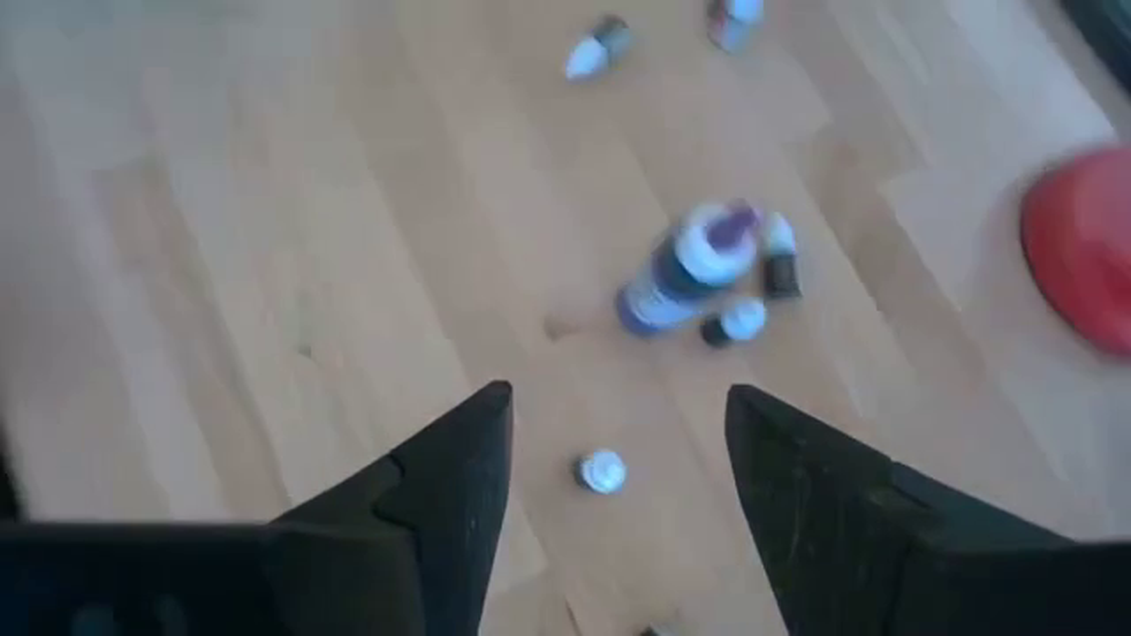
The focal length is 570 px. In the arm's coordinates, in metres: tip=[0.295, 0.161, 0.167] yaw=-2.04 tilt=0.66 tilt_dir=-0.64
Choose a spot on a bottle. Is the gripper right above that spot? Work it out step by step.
Bottle: pixel (704, 255)
Going straight down, the gripper lands at: (533, 454)
Offset right in the image ≈ 0.056 m
Offset up in the image ≈ 0.071 m
Image right, in the arm's axes = (cos(yaw), sin(yaw)) = (cos(-2.04), sin(-2.04)) = (-0.452, -0.892)
Image up, in the arm's axes = (-sin(yaw), cos(yaw)) = (0.892, -0.452)
Move = offset right × image right + offset up × image up = 0.056 × (-0.452, -0.892) + 0.071 × (0.892, -0.452) = (0.038, -0.082) m
Goal = tip + move = (0.295, 0.161) + (0.038, -0.082) = (0.333, 0.079) m
Distance to move = √(0.038² + (-0.082)²) = 0.090 m
Lined up (within 0.02 m)? 0.090 ≥ 0.02, so no
